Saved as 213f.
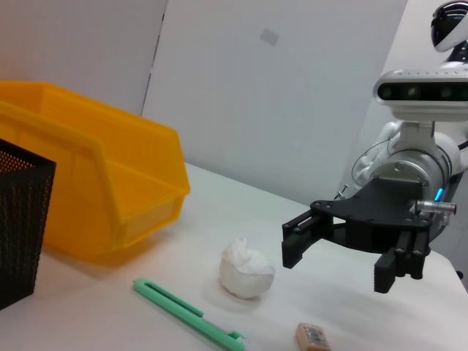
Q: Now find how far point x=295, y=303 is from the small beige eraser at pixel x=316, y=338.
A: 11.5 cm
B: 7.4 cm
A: B
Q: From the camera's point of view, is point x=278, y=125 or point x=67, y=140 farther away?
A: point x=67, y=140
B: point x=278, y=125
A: B
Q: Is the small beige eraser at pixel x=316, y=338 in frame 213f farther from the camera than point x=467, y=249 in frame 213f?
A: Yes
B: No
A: B
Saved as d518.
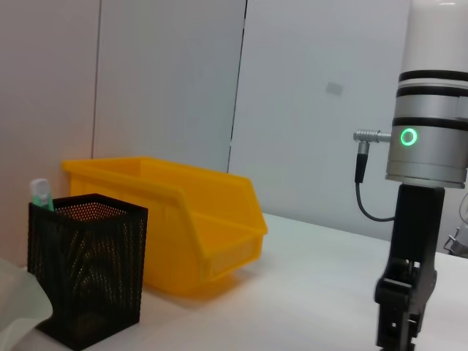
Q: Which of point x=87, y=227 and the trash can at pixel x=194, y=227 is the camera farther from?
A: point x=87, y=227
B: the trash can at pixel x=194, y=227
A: B
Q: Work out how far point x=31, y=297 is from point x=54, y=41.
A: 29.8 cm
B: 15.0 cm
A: A
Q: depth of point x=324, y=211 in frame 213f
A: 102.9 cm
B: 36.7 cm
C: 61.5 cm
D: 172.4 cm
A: B
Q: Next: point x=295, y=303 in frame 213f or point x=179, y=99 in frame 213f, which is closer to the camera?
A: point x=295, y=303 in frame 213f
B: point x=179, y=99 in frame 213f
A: A
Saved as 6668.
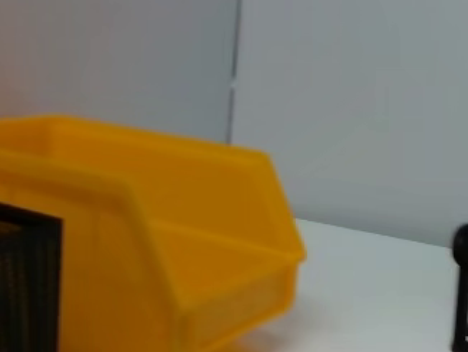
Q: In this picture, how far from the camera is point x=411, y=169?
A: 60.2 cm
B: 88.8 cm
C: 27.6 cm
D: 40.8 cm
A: B
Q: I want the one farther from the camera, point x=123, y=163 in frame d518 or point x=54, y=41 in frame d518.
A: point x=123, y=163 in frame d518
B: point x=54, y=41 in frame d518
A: A
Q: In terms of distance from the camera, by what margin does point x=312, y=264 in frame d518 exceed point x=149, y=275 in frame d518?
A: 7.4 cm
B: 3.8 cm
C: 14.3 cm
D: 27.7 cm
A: C
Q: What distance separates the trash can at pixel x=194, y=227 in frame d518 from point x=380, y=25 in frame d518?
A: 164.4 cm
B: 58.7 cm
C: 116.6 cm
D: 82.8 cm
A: B
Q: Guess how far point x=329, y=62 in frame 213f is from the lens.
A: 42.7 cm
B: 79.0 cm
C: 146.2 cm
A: B
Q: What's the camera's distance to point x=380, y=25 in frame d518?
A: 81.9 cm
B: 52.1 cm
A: A
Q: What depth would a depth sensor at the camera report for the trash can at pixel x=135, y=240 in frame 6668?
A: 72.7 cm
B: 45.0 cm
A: B
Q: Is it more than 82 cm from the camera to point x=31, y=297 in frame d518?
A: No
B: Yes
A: A
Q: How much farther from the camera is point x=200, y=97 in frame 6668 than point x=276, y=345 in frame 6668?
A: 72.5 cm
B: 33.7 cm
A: B
